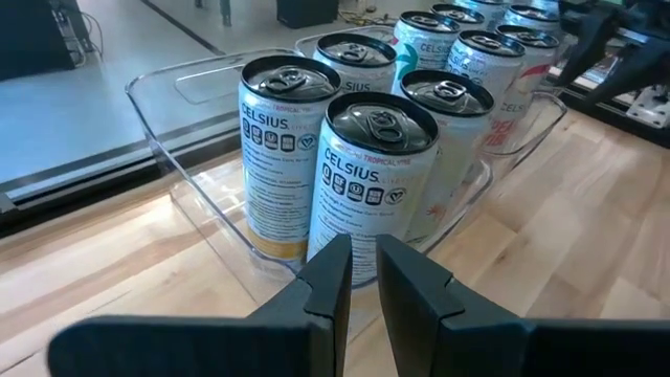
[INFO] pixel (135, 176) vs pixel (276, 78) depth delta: 141 mm
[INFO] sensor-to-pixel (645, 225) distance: 374 mm
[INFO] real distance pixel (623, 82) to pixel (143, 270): 479 mm
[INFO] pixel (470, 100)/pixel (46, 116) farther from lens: pixel (46, 116)
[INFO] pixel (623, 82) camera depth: 340 mm
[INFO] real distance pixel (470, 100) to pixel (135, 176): 300 mm
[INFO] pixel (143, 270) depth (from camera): 263 mm
